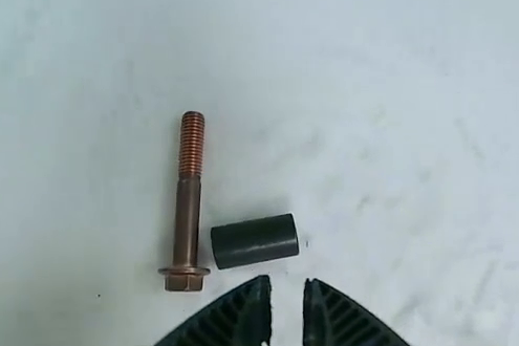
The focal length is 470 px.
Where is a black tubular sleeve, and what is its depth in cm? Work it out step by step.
Location: (255, 242)
Endpoints: (212, 249), (296, 233)
Span in pixels = sqrt((296 - 212)**2 + (249 - 233)**2) = 86 px
Physical span ~ 3.5 cm
Distance from the camera = focal length * physical span / span in pixels = 470 * 3.5 / 86 = 19.1 cm
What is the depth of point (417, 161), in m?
0.208
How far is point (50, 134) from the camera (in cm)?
20.7
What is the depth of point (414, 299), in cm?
20.3
